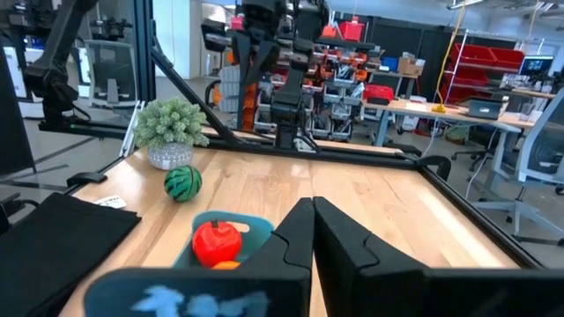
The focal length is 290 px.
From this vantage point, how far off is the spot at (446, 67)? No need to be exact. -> Approximately 3.7 m.
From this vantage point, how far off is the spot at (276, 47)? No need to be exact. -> Approximately 0.5 m.
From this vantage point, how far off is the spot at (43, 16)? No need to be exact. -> Approximately 2.9 m.
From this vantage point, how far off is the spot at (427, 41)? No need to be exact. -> Approximately 3.9 m.
